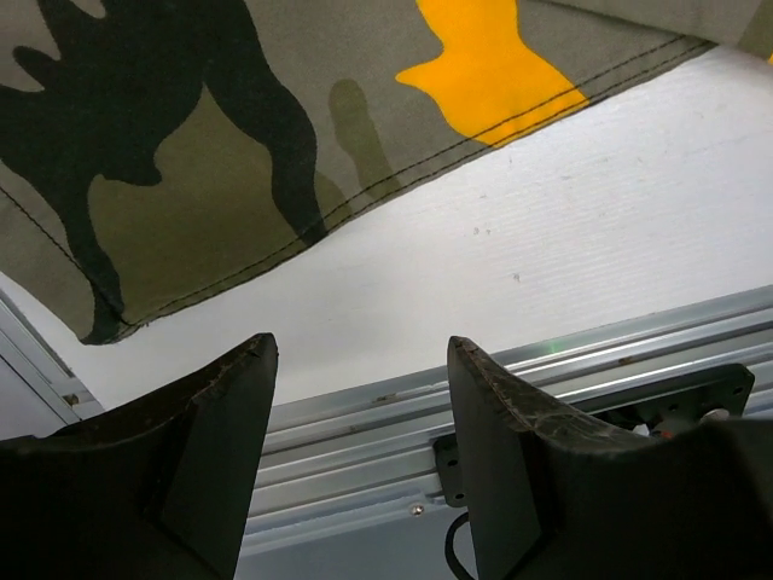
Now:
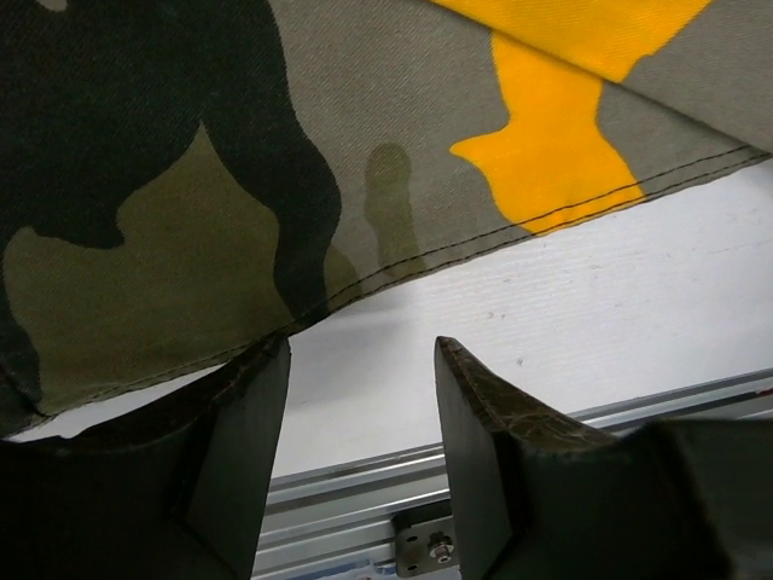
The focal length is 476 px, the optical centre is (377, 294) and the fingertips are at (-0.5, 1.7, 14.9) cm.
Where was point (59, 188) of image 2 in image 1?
[114, 142]
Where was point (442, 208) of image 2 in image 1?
[403, 131]
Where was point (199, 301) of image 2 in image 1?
[222, 223]
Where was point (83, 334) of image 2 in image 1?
[146, 256]
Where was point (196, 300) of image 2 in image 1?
[219, 223]
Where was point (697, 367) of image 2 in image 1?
[709, 278]
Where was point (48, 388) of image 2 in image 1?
[127, 301]
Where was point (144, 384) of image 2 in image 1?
[194, 299]
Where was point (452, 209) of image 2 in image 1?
[411, 131]
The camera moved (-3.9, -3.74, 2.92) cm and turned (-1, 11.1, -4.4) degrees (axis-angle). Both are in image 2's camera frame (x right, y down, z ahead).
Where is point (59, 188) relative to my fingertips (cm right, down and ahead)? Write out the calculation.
Match in image 1: (114, 142)
Lens distortion: small
Corrected for the turn = (114, 142) rotated by (1, -11.1, 4.4) degrees = (-9, 84)
Parallax in y = 84 - 188 = -104 px
Pixels from centre = 84 - 294 = -210 px
Depth = (focal length × move down - pixels from centre × move ahead) / parallax = (476 × (-3.74) - (-210) × 2.92) / (-104) = (-1780.24 - (-613.2)) / (-104) = -1167.04 / (-104) = 11.2 cm
Right of the camera = (x - centre x) × depth / focal length = (59 - 377) × 11.2 / 476 = -7.5 cm
Down from the camera = (y - centre y) × depth / focal length = (188 - 294) × 11.2 / 476 = -2.5 cm
Offset = (right, down, depth) - fingertips = (-7.5, -2.5, 11.2) - (-0.5, 1.7, 14.9) = (-7.0, -4.2, -3.7) cm
Between the fingers? no
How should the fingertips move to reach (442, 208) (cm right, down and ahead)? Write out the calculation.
Match in image 1: (403, 131)
Lens distortion: small
Corrected for the turn = (403, 131) rotated by (1, -11.1, 4.4) degrees = (323, 120)
Parallax in x = 323 - 442 = -119 px
Pixels from centre = 323 - 377 = -54 px
Depth = (focal length × move right - pixels from centre × move ahead) / parallax = (476 × (-3.9) - (-54) × 2.92) / (-119) = (-1856.4 - (-157.68)) / (-119) = -1698.72 / (-119) = 14.3 cm
Right of the camera = (x - centre x) × depth / focal length = (442 - 377) × 14.3 / 476 = 2.0 cm
Down from the camera = (y - centre y) × depth / focal length = (208 - 294) × 14.3 / 476 = -2.6 cm
Offset = (right, down, depth) - fingertips = (2.0, -2.6, 14.3) - (-0.5, 1.7, 14.9) = (2.5, -4.3, -0.6) cm
Between the fingers? no
